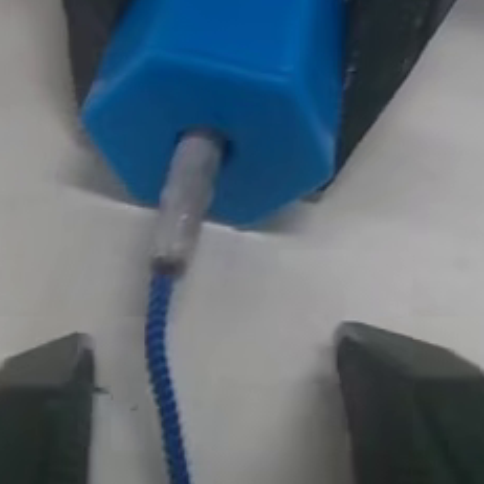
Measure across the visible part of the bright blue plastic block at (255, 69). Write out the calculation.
True size ~ 2.9 cm
Opposite edges: (112, 41), (340, 87)
Size in the image = sqrt((340 - 112)**2 + (87 - 41)**2) = 233 px
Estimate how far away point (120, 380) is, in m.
0.101
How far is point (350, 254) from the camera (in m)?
0.113
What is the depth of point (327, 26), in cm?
10.2
